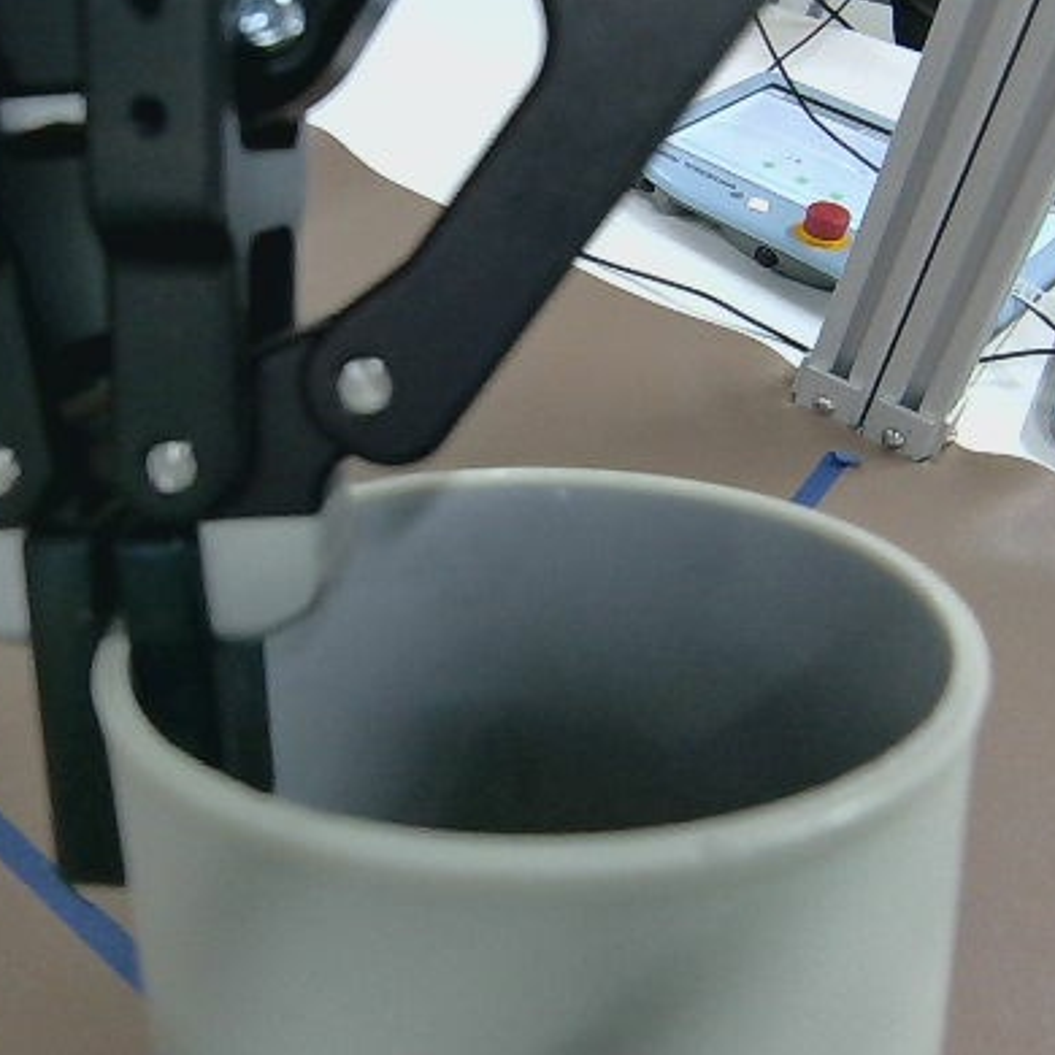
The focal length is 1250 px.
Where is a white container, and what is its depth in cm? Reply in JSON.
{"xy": [623, 739], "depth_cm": 17.7}
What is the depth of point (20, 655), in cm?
44.1
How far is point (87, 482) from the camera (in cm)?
13.0
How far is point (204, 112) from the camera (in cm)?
10.7
